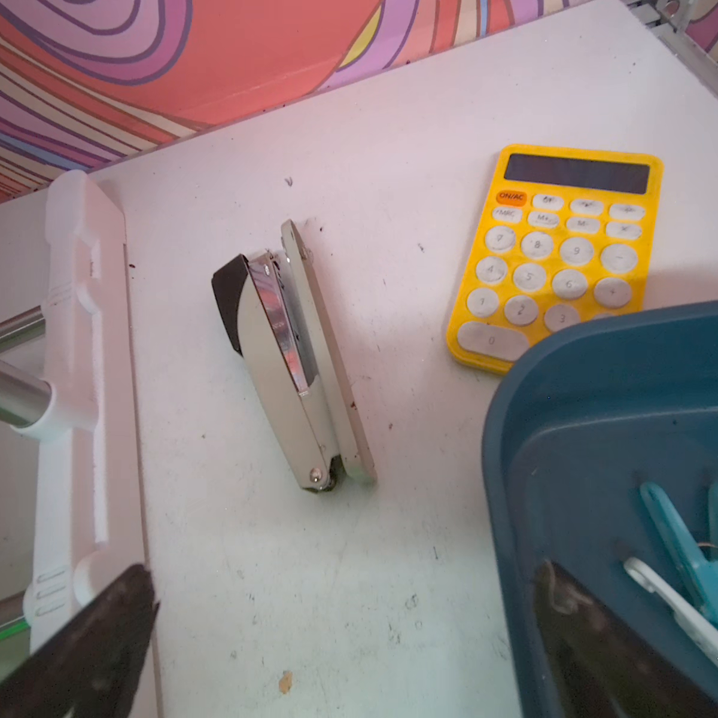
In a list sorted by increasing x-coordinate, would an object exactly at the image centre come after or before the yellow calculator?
before
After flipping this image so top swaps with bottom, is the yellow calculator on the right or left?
right
